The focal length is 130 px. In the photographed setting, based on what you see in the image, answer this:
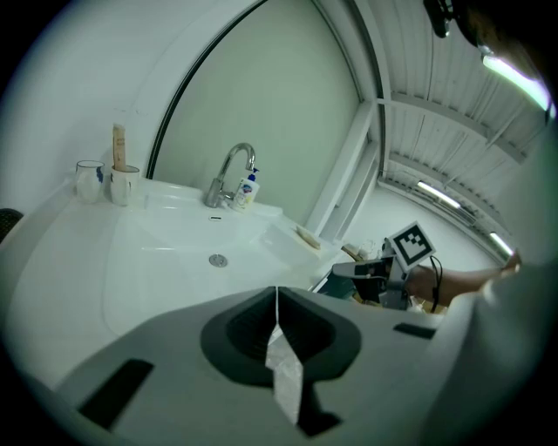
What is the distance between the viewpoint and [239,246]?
55.7 cm

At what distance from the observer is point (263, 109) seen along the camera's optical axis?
1.953ft

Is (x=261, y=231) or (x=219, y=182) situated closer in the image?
(x=219, y=182)

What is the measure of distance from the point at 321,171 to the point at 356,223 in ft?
10.102

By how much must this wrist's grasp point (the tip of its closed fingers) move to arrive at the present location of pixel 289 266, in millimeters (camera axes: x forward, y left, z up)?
(454, -45, -142)

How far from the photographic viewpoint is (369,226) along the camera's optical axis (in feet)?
11.296

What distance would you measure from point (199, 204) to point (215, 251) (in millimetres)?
186

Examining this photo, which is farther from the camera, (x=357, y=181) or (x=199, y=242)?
(x=357, y=181)

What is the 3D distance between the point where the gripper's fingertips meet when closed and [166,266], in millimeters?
373

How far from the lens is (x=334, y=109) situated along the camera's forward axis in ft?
3.193

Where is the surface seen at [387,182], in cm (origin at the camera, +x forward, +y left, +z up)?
(315.0, -324.0, 117.5)

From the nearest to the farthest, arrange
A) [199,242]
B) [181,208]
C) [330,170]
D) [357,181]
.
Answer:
[181,208]
[199,242]
[330,170]
[357,181]

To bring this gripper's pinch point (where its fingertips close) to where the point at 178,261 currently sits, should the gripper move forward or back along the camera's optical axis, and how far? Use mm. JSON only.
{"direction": "forward", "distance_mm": 221}

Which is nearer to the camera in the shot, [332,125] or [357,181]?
[332,125]

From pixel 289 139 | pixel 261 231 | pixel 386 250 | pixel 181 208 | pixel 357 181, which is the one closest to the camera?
pixel 386 250

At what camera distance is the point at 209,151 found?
1.756 ft

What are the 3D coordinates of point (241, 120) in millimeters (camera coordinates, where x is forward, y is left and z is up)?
(557, 187, 515)

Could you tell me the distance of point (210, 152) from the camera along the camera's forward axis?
543 mm

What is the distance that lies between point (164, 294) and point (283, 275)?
402 millimetres

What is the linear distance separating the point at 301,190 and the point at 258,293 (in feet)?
3.925

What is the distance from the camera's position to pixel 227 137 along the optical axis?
56.1cm

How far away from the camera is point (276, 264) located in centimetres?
55.8

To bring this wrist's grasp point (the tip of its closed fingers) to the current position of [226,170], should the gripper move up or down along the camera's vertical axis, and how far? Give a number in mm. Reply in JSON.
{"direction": "up", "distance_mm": 240}

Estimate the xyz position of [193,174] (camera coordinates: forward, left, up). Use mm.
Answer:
(536, 393, 223)

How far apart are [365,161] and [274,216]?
2.289 meters

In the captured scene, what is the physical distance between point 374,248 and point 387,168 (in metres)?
2.244

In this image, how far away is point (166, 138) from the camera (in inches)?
14.97
